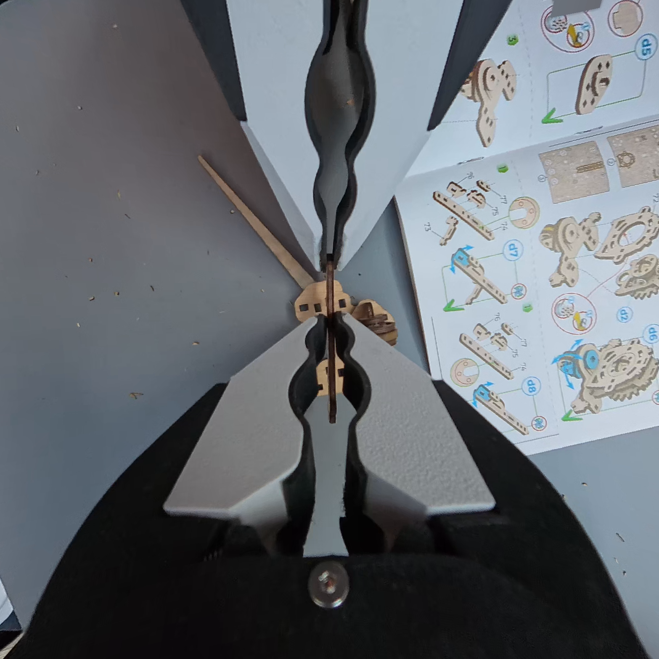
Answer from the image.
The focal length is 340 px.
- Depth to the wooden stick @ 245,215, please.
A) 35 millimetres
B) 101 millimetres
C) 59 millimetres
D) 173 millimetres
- D
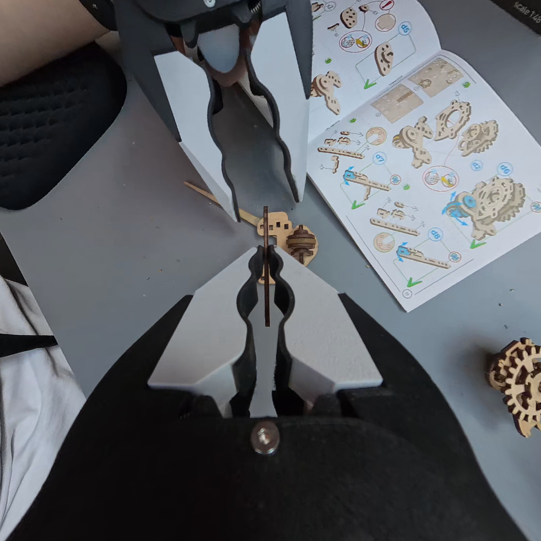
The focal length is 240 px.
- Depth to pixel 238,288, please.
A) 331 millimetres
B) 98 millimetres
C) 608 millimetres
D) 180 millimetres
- B
